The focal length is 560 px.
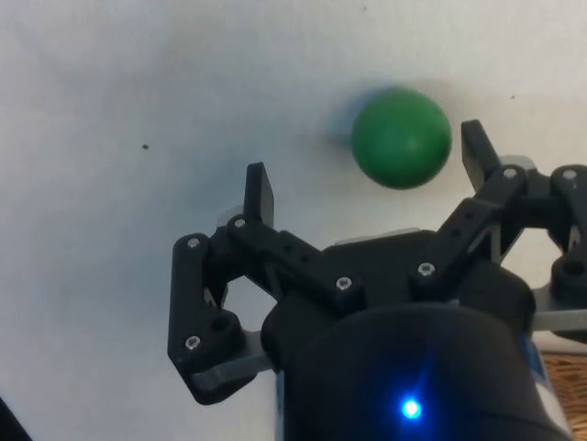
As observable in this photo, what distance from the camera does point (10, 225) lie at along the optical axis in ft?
1.047

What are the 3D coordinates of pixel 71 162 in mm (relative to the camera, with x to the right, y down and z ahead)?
(-114, -35, 288)

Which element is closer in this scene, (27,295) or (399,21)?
(399,21)

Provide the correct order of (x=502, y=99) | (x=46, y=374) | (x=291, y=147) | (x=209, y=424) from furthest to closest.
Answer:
1. (x=209, y=424)
2. (x=46, y=374)
3. (x=291, y=147)
4. (x=502, y=99)

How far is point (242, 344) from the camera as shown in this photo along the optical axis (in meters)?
0.152

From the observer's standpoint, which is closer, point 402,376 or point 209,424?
point 402,376

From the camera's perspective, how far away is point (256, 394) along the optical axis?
431mm

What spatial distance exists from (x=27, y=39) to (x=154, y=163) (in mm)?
78

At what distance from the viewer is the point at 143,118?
0.880ft

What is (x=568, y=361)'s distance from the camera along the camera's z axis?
0.369 meters

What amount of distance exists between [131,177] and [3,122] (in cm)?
6.4

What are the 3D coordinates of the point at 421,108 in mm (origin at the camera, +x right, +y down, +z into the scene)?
(52, -50, 229)

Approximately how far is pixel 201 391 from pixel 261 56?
0.152m

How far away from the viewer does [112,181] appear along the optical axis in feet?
0.968

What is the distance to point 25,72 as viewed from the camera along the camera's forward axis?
25.4 centimetres

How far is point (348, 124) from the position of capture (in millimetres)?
266

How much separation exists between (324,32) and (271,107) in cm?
4.2

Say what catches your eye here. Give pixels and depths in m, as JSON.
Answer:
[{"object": "ball", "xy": [401, 139], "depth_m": 0.226}]
